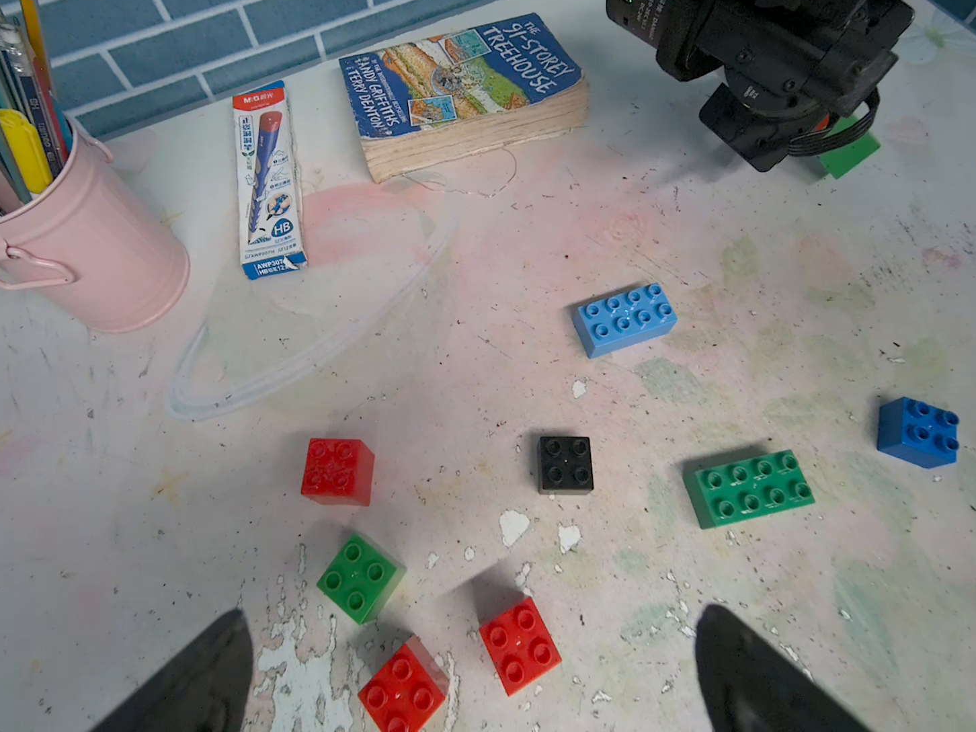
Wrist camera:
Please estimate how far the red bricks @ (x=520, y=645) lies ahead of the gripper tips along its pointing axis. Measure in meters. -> 0.082
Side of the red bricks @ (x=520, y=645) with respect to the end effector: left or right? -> right
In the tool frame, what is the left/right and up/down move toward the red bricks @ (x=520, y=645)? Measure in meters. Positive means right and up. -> 0.024, -0.140
